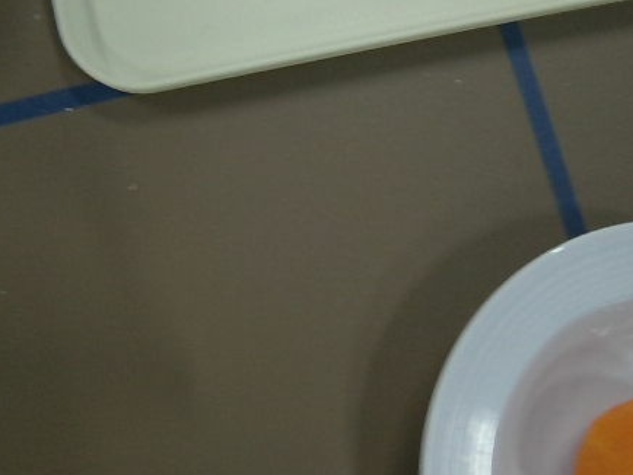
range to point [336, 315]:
30.4 centimeters.
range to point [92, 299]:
29.6 centimeters.
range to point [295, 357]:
30.0 centimeters.
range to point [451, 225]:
31.5 centimeters.
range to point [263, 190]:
30.9 centimeters.
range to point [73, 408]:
28.9 centimeters.
